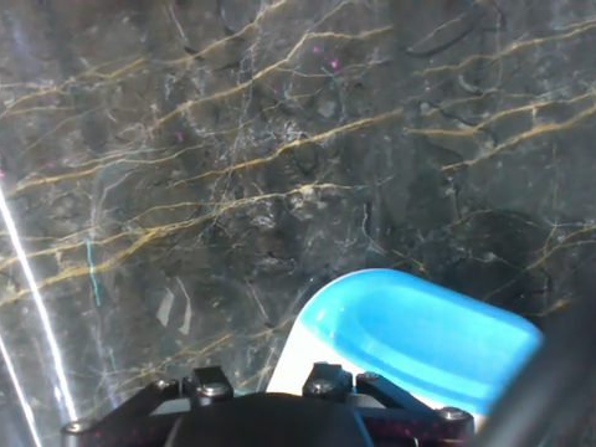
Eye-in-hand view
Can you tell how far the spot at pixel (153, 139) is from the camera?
26.7cm

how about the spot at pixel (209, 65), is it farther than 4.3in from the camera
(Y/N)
Y

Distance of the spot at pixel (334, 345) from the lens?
27.6cm

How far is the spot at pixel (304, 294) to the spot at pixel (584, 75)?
18.8cm

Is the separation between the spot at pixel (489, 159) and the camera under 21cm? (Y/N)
N

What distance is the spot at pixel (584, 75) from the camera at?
30.4cm

